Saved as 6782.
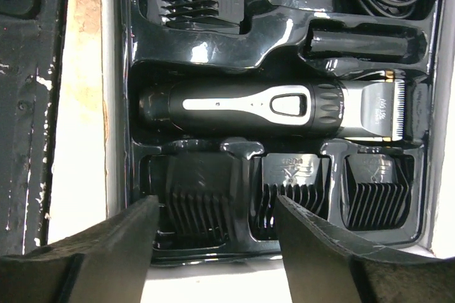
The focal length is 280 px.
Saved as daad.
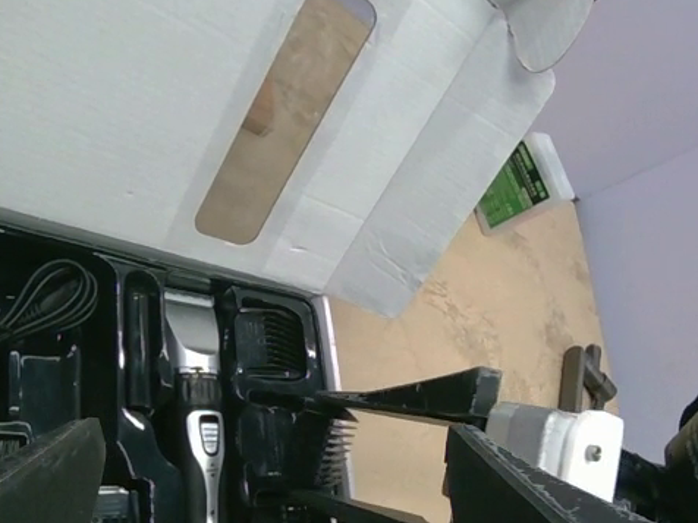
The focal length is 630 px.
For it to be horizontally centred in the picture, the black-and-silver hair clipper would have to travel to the right.
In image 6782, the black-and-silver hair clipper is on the right.
